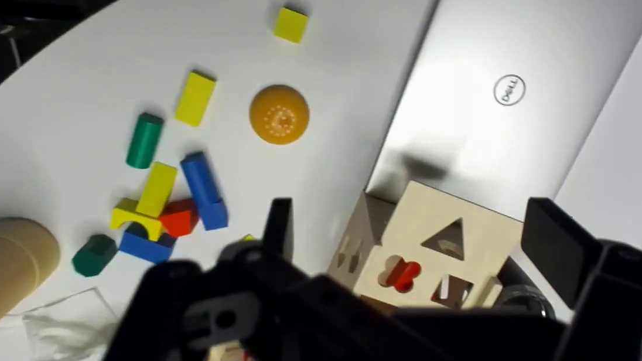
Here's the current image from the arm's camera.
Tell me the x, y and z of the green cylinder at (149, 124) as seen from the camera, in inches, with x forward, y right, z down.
19.5, -8.0, -1.8
